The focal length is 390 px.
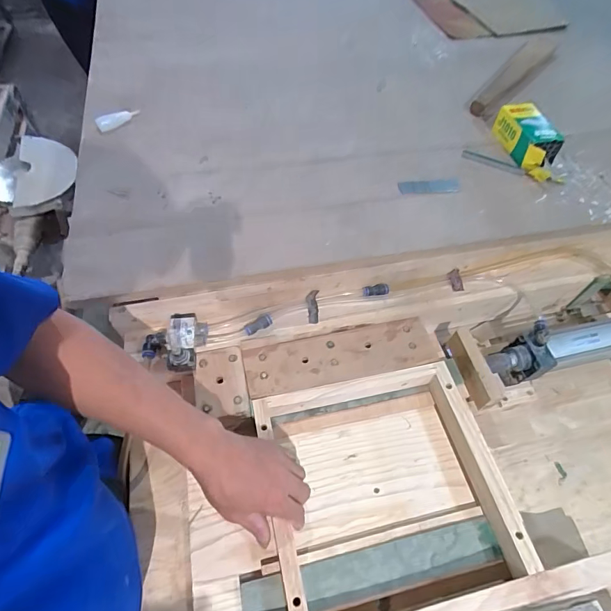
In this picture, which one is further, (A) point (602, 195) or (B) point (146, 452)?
(A) point (602, 195)

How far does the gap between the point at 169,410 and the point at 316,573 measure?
10.59 inches

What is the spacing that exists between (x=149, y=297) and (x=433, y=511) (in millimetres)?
476

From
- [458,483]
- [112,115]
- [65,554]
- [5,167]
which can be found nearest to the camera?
[65,554]

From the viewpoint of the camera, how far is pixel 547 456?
582 millimetres

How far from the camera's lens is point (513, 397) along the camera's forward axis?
0.626 m

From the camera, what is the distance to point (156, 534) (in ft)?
1.677

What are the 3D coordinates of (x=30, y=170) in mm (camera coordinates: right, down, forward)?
(-712, -349, 1022)

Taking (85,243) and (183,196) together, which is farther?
(183,196)

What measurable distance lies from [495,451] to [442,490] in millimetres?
109

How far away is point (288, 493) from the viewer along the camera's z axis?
446mm

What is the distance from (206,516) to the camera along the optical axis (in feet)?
1.679

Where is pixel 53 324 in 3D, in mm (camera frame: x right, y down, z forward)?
(-223, 17, 350)

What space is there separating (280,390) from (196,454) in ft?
0.537

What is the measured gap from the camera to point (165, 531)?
1.685ft

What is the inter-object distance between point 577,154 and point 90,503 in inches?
36.22

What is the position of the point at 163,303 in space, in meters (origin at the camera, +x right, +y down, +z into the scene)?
(-0.202, -0.002, 0.560)

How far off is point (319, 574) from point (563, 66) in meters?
1.103

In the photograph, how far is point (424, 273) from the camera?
2.044ft

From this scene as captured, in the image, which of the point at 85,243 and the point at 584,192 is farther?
the point at 584,192

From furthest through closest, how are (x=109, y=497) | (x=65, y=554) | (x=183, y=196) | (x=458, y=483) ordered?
(x=183, y=196)
(x=458, y=483)
(x=109, y=497)
(x=65, y=554)

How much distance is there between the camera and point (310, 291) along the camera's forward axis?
0.602 metres

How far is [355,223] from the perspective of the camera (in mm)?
600
